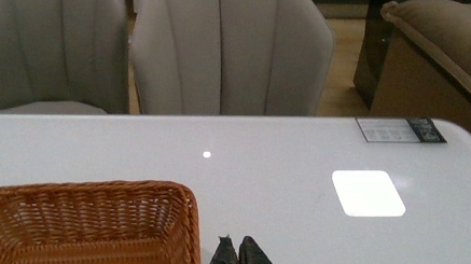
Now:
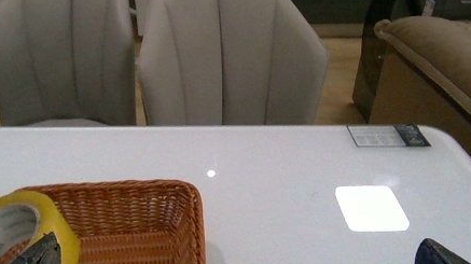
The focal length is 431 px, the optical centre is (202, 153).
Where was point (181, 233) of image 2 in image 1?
[174, 241]
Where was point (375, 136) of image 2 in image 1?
[386, 130]
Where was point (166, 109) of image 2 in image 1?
[161, 94]
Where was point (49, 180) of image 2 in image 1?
[28, 177]
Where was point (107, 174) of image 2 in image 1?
[94, 168]
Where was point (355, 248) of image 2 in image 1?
[365, 257]
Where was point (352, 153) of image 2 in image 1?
[362, 149]
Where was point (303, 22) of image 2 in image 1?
[308, 2]
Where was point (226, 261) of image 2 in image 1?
out of view
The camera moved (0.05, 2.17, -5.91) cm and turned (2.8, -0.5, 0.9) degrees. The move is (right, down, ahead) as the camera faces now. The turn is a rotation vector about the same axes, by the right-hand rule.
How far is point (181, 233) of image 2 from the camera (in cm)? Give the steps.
Match in image 1: (174, 241)
Lens distortion: small
Corrected for the turn = (174, 241) rotated by (-2.8, 0.5, -0.9) degrees = (179, 264)
Parallax in y = 264 - 233 = 31 px
Pixels from centre = 264 - 153 = 111 px
Depth = (focal length × move down - pixels from centre × move ahead) / parallax = (431 × 2.17 - 111 × (-5.91)) / 31 = (935.27 - (-656.01)) / 31 = 1591.28 / 31 = 51.3 cm
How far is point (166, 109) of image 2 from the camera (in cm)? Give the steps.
Match in image 1: (161, 94)
Lens distortion: small
Corrected for the turn = (161, 94) rotated by (-2.8, 0.5, -0.9) degrees = (164, 116)
Parallax in y = 116 - 109 = 7 px, too small to triangulate
Depth ≈ 99.2 cm
